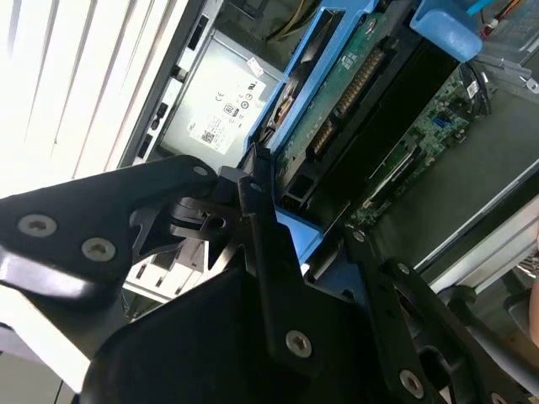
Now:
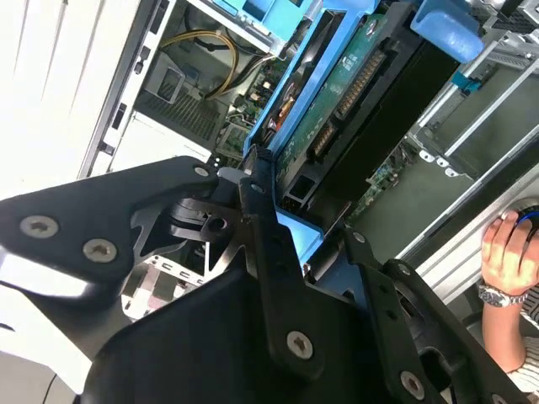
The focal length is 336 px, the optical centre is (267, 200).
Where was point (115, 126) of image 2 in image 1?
[192, 46]
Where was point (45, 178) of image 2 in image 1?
[81, 137]
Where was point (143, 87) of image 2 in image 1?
out of view
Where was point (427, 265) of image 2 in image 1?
hidden
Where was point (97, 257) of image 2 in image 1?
on the gripper
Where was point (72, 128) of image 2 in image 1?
[114, 80]
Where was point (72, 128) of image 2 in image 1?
[113, 80]
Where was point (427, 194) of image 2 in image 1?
[511, 143]
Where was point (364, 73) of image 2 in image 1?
moved
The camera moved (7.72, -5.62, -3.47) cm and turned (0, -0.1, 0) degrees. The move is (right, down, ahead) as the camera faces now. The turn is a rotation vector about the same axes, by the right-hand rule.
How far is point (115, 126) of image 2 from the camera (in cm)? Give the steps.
In image 1: (192, 46)
Lens distortion: small
Corrected for the turn = (192, 46) rotated by (0, 0.1, 0) degrees = (193, 46)
Shift in y = 46 - 126 = -80 px
Pixels from centre = 46 - 200 = -154 px
Depth = (focal length × move down - pixels from centre × move ahead) / shift = (336 × (-5.62) - (-154) × (-3.47)) / (-80) = (-1888.32 - 534.38) / (-80) = -2422.7 / (-80) = 30.3 cm
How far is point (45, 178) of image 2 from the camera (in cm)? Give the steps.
In image 1: (81, 137)
Lens distortion: small
Corrected for the turn = (81, 137) rotated by (0, 0.1, 0) degrees = (82, 137)
Shift in y = 137 - 178 = -41 px
Pixels from centre = 137 - 200 = -63 px
Depth = (focal length × move down - pixels from centre × move ahead) / shift = (336 × (-5.62) - (-63) × (-3.47)) / (-41) = (-1888.32 - 218.61) / (-41) = -2106.93 / (-41) = 51.4 cm
